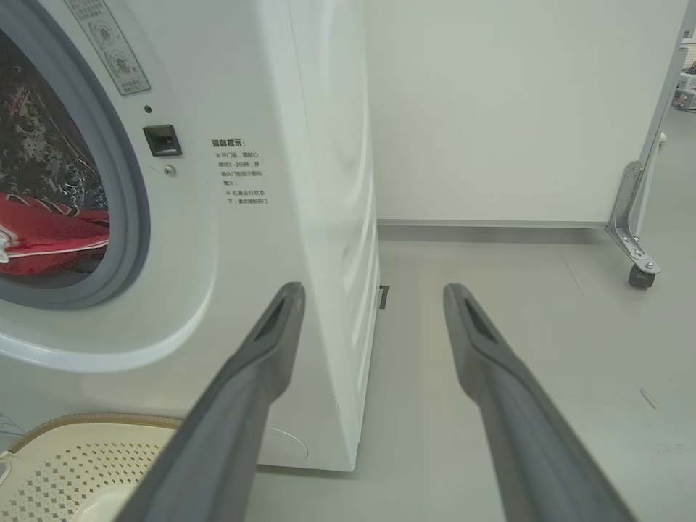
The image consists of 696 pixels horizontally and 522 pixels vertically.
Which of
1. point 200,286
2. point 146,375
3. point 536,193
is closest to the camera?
point 200,286

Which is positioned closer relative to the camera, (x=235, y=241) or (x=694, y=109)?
(x=235, y=241)

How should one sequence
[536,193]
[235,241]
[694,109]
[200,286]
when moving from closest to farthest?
[235,241]
[200,286]
[536,193]
[694,109]

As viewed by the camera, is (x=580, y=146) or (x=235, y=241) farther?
(x=580, y=146)

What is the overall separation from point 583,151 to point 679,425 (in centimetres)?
58.6

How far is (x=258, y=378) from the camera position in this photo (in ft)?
0.245

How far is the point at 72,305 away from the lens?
36.8cm

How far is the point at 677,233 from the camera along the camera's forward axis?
0.940 meters

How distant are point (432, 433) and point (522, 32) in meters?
0.768

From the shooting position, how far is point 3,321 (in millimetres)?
402

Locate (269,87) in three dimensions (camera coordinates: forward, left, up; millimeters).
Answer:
(220, 47, 104)

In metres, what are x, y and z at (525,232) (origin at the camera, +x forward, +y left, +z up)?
(1.016, -0.512, 0.084)

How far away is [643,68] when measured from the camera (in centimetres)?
69.8

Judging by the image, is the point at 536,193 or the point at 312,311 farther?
the point at 536,193

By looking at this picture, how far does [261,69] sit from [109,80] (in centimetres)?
11.5

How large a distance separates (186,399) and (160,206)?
242mm

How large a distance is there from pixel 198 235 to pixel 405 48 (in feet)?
2.154

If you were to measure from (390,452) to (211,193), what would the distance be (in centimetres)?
45.7

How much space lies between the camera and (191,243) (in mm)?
309

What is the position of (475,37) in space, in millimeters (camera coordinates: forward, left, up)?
(719, -253, 444)

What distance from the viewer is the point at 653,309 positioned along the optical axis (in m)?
0.711

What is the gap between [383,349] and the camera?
0.697 metres

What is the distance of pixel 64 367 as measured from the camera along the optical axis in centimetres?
40.7
